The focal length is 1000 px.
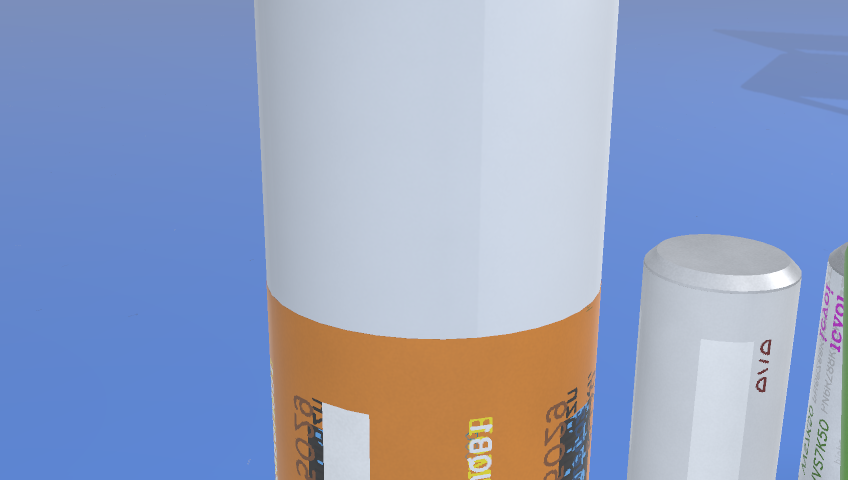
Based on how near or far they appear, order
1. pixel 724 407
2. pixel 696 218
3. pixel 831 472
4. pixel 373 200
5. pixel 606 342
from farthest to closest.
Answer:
pixel 696 218 > pixel 606 342 > pixel 831 472 > pixel 724 407 > pixel 373 200

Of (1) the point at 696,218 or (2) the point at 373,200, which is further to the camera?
(1) the point at 696,218

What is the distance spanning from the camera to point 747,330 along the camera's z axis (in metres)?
0.328

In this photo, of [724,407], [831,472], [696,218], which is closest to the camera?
[724,407]

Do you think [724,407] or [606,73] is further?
[724,407]

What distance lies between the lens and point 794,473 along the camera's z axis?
1.521 feet

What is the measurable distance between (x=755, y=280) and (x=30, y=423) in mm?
365

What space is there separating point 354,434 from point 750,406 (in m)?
0.163

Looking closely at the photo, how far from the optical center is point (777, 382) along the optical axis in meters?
0.340

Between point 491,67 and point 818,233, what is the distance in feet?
2.255

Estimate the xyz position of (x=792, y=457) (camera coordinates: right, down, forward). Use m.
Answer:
(0.177, 0.104, 0.477)

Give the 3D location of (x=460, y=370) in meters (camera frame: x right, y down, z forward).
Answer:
(0.008, 0.030, 0.226)

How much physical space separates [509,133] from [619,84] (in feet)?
4.548

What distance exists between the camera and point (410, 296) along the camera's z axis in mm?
221

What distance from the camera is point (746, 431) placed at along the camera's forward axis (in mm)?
340

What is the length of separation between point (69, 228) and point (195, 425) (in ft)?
1.236

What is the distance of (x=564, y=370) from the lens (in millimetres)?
240

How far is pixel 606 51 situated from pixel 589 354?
75mm

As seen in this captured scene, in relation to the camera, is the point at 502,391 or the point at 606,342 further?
the point at 606,342

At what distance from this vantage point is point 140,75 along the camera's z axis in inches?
63.42

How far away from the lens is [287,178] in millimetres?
229

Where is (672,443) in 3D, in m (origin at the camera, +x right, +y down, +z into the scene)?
(0.087, 0.071, 0.348)

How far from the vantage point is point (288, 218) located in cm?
23.2
